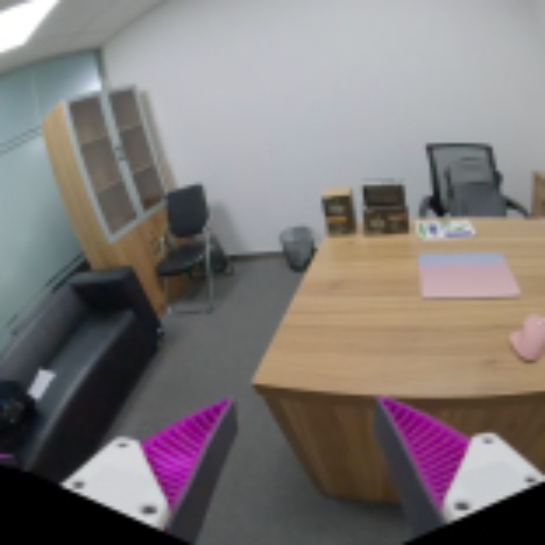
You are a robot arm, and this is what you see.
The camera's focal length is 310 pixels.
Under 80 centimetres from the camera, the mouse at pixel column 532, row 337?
yep
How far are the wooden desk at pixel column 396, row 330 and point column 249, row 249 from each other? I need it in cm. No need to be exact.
~222 centimetres
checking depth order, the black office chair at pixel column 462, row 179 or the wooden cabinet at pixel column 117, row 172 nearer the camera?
the black office chair
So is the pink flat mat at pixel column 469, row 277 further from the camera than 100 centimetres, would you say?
nope
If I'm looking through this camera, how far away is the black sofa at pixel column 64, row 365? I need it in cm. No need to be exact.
~143 centimetres
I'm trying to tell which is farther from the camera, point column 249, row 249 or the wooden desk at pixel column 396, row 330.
point column 249, row 249
